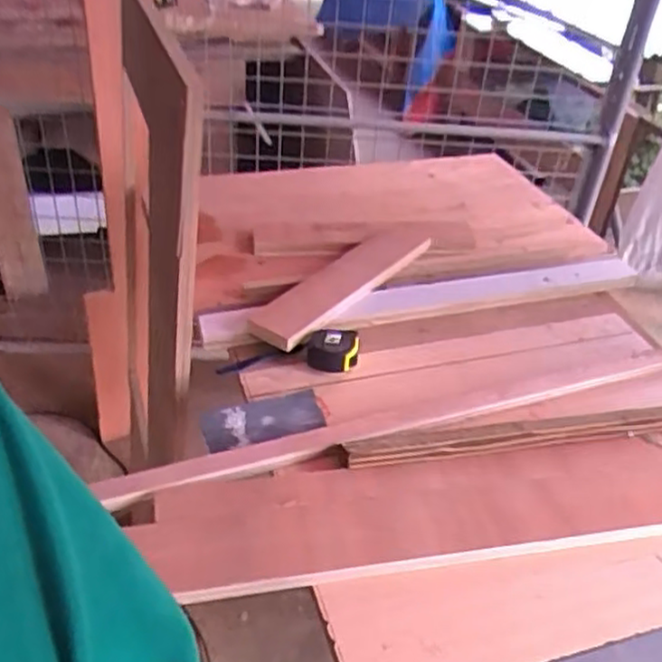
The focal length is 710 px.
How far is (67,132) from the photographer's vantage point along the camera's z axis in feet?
5.85

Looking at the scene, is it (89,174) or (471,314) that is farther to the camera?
(89,174)

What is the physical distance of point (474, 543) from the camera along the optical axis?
26.46 inches

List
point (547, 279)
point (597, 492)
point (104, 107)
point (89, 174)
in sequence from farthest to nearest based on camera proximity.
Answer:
point (89, 174)
point (104, 107)
point (547, 279)
point (597, 492)

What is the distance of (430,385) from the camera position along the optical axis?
873 mm

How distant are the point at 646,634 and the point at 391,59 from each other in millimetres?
1268

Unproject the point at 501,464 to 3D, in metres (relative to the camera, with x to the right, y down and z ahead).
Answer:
(0.183, 0.143, 0.761)

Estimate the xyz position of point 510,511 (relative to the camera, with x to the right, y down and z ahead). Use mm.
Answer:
(179, 180, 707)

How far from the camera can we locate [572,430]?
807 millimetres

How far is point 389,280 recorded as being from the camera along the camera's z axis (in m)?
1.01

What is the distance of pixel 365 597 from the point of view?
0.65 meters

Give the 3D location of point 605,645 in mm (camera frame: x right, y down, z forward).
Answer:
(244, 279, 625)

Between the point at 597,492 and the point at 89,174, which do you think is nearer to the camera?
the point at 597,492

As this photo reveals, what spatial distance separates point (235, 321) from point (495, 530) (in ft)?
1.38

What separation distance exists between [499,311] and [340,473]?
40.2 centimetres

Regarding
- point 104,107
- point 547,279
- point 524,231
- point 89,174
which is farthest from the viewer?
point 89,174

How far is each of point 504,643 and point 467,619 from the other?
37 millimetres

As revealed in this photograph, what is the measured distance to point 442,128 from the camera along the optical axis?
1608mm

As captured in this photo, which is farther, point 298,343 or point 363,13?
point 363,13

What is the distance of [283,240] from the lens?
116.1cm

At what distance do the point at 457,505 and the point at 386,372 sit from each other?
237mm

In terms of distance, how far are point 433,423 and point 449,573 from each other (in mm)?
177

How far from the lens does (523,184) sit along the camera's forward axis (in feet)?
4.46
